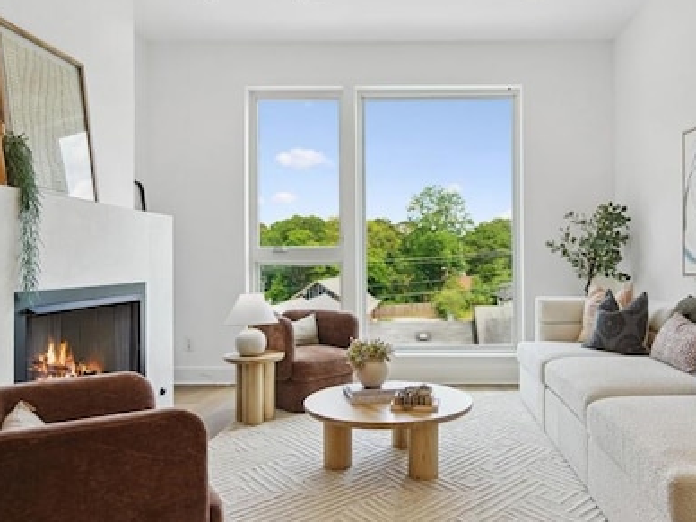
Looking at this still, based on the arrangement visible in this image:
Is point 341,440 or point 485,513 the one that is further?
point 341,440

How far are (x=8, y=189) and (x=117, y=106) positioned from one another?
63.7 inches

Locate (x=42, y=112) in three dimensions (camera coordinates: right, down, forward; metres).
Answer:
(-1.63, -0.81, 3.43)

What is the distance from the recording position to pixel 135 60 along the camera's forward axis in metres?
5.24

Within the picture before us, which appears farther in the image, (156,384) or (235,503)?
(156,384)

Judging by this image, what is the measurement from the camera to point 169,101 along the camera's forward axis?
5370 mm

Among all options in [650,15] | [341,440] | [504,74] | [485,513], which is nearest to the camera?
[485,513]

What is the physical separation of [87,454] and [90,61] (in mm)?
3107

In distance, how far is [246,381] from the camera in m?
4.08

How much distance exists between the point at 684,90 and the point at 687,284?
1251 millimetres

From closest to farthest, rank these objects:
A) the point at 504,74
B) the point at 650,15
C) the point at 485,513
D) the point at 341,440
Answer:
the point at 485,513, the point at 341,440, the point at 650,15, the point at 504,74

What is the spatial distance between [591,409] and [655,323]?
140 cm

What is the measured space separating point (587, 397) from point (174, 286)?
381cm

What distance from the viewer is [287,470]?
10.4ft

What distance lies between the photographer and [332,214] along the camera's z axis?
17.4ft

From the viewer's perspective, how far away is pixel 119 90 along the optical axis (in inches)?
169

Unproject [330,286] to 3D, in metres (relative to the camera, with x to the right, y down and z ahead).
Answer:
(-0.13, 0.22, 5.31)

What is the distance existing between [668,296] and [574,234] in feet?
3.99

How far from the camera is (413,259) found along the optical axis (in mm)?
5251

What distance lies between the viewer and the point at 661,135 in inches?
155

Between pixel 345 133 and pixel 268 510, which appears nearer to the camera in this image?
pixel 268 510

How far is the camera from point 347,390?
3.31 meters

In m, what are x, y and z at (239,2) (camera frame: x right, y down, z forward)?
(-0.77, -1.89, 4.45)
